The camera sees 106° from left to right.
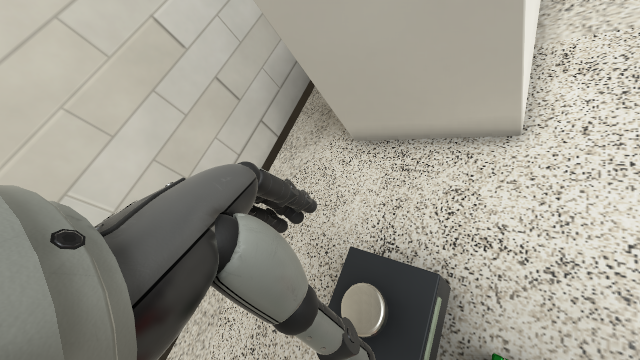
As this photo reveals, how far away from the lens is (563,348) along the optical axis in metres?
0.216

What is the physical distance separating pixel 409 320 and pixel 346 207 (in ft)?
0.707

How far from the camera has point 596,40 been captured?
34.0 centimetres

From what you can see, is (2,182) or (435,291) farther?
(2,182)

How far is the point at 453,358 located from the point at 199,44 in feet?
2.144

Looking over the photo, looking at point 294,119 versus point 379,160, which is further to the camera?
point 294,119

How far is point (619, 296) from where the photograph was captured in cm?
21.4

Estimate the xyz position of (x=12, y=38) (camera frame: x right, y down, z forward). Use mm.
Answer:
(-413, -190, 325)

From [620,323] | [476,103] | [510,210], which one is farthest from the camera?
[476,103]

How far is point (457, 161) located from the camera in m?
0.360

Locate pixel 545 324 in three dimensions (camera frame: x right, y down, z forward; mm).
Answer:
(213, 136, 229)

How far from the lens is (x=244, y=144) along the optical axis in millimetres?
594

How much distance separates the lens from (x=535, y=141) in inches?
12.43

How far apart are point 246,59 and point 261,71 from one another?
0.045 m

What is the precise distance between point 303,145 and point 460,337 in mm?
468

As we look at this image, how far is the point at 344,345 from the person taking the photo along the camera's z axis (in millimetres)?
95

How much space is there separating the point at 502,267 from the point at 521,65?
0.216 m

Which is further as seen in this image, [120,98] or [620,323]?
[120,98]

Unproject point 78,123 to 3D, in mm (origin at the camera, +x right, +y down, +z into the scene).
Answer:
(-377, -88, 378)

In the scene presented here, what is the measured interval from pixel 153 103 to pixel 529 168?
0.602 m

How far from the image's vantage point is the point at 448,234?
1.035 ft

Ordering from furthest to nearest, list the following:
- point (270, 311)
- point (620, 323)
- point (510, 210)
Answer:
point (510, 210) > point (620, 323) > point (270, 311)

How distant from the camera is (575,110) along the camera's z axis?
1.013 feet
